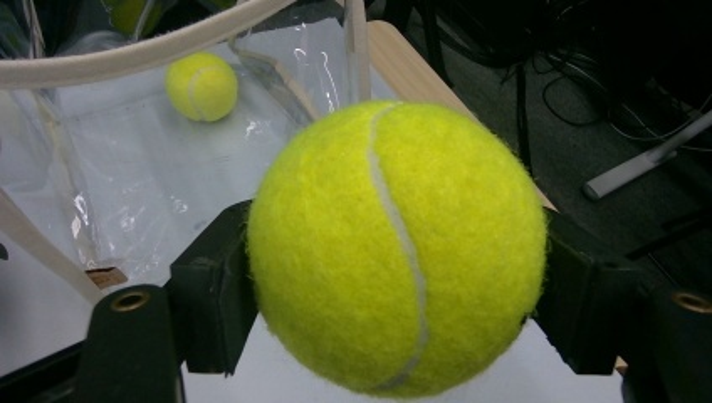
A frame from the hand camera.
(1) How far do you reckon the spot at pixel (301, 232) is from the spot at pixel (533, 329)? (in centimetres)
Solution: about 32.9 centimetres
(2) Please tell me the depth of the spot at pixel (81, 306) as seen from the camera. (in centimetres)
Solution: about 27.9 centimetres
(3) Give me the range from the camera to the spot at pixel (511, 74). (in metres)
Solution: about 1.535 metres
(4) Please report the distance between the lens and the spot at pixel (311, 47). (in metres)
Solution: about 0.464 metres
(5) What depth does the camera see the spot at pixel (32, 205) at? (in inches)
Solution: about 12.2 inches
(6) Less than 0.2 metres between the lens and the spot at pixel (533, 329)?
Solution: no
